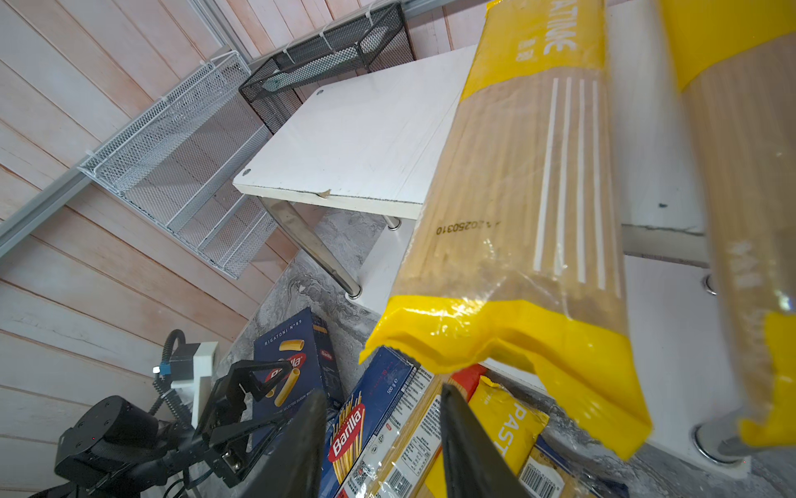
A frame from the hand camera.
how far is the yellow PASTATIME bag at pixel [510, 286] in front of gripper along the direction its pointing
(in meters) 0.012 m
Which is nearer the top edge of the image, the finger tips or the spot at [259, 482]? the finger tips
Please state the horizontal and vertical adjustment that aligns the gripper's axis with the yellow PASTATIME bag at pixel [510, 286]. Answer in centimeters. right by 4.3 cm / up by 3.6 cm
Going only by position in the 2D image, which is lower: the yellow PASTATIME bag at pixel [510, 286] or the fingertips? the fingertips
